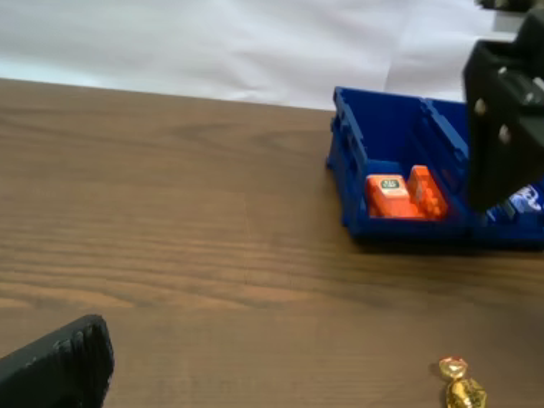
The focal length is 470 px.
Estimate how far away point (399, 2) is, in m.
0.56
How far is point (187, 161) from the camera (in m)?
0.47
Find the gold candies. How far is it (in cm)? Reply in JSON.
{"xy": [464, 391], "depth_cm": 27.9}
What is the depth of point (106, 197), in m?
0.40
